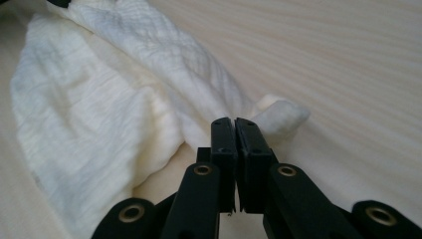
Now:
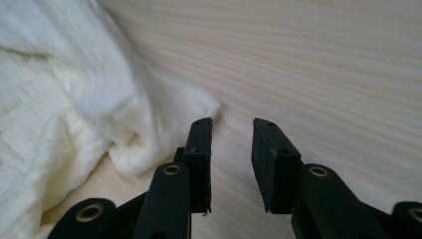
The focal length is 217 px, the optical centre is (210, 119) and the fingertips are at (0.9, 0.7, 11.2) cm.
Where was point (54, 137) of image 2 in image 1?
[141, 116]
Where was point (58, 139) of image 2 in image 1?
[144, 119]
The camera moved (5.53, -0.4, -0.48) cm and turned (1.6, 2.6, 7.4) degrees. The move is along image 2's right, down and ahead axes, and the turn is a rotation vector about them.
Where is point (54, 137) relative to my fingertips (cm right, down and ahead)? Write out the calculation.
In image 1: (141, 116)
Lens distortion: small
Without the rotation = (141, 116) rotated by (-1.6, -2.6, -7.4) degrees = (131, 132)
Shift in x = 131 - 54 = 77 px
Pixels from centre = 131 - 210 = -79 px
Depth = (focal length · move right - pixels from centre · move ahead) / shift = (217 · 5.53 - (-79) · (-0.48)) / 77 = (1200.01 - 37.92) / 77 = 1162.09 / 77 = 15.1 cm
Right of the camera ≈ -11.0 cm
Down from the camera ≈ 1.3 cm
From the fingertips = (right, down, depth) - fingertips = (-11.0, 1.3, 15.1) - (0.9, 0.7, 11.2) = (-11.9, 0.6, 3.9) cm
Between the fingers? no
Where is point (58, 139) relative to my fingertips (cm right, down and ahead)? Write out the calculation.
In image 1: (144, 119)
Lens distortion: small
Without the rotation = (144, 119) rotated by (-1.6, -2.6, -7.4) degrees = (134, 134)
Shift in x = 134 - 58 = 76 px
Pixels from centre = 134 - 210 = -76 px
Depth = (focal length · move right - pixels from centre · move ahead) / shift = (217 · 5.53 - (-76) · (-0.48)) / 76 = (1200.01 - 36.48) / 76 = 1163.53 / 76 = 15.3 cm
Right of the camera ≈ -10.9 cm
Down from the camera ≈ 1.5 cm
From the fingertips = (right, down, depth) - fingertips = (-10.9, 1.5, 15.3) - (0.9, 0.7, 11.2) = (-11.8, 0.8, 4.1) cm
Between the fingers? no
